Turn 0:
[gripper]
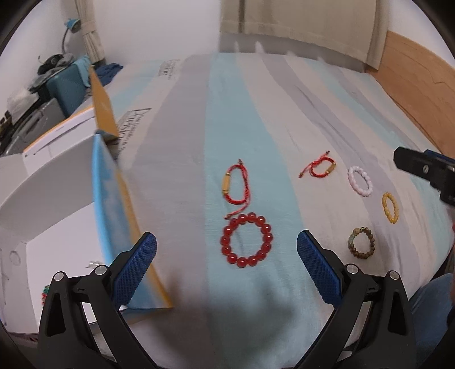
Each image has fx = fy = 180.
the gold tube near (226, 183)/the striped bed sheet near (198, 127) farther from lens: striped bed sheet
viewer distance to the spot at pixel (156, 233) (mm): 232
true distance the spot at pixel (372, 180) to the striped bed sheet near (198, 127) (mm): 422
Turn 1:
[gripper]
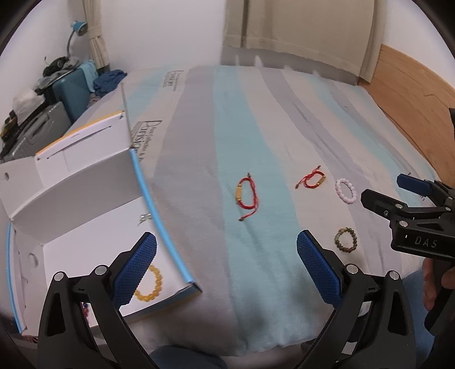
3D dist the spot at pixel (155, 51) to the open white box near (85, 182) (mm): 1117
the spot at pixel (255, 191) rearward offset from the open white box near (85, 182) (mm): 126
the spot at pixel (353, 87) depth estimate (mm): 980
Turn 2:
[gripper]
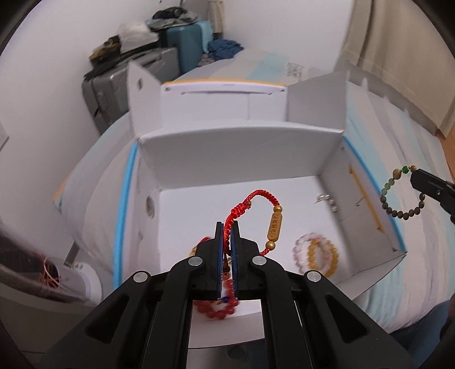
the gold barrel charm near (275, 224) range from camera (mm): 130
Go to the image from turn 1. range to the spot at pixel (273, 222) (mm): 315
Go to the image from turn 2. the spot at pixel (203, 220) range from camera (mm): 275
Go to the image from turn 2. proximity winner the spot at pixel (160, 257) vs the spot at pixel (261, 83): spot at pixel (160, 257)
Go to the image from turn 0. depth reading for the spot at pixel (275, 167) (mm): 307
